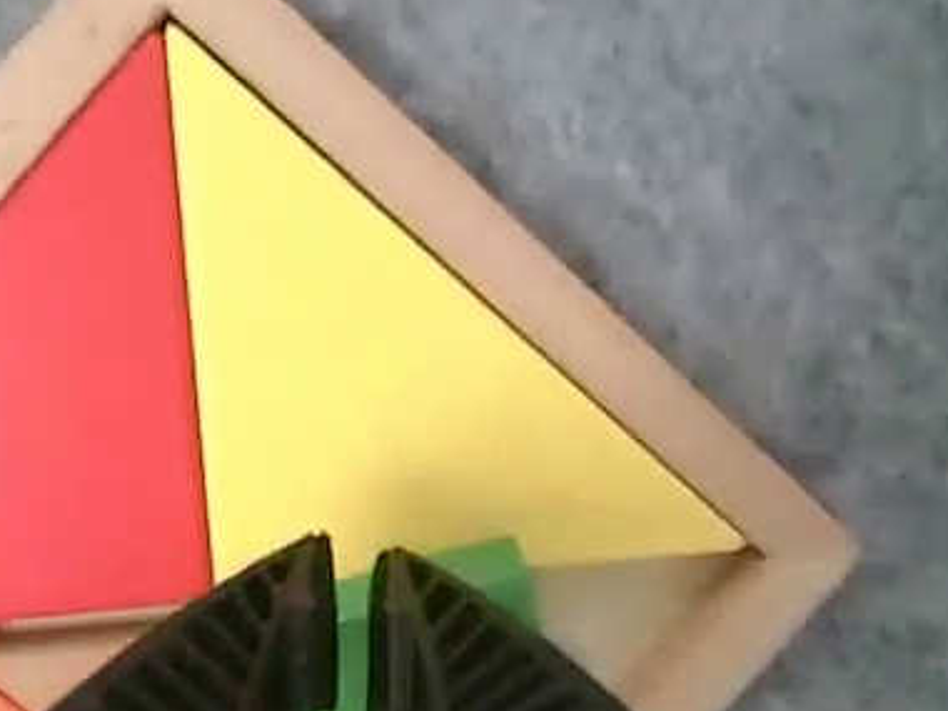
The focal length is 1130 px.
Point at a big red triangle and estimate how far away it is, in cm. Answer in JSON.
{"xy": [3, 467], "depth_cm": 14.6}
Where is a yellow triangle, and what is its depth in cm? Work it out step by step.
Location: (382, 412)
Endpoints: (213, 553), (459, 281)
Size in pixels = sqrt((459 - 213)**2 + (553 - 281)**2) = 367 px
Physical size ~ 4.8 cm
Depth = focal length * physical size / size in pixels = 1130 * 4.8 / 367 = 14.8 cm
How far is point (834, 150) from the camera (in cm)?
15.6
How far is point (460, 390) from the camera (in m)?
0.150
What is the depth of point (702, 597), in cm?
15.9
